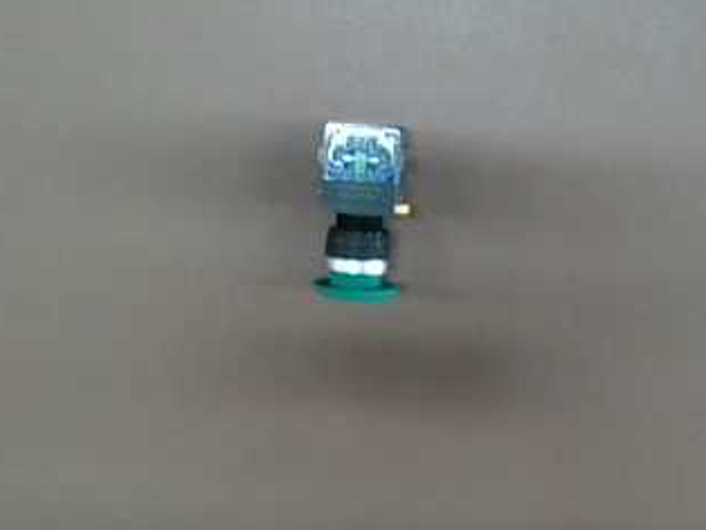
distance from camera to the button? [centimetres]
Not visible? Then just say "none".
Depth: 37.7 cm.
From this vantage point, how far off is the spot at pixel [93, 138]? [centimetres]
It's roughly 41.3 cm from the lens.
what depth is the spot at pixel [136, 21] at
[centimetres]
39.9 cm, roughly.
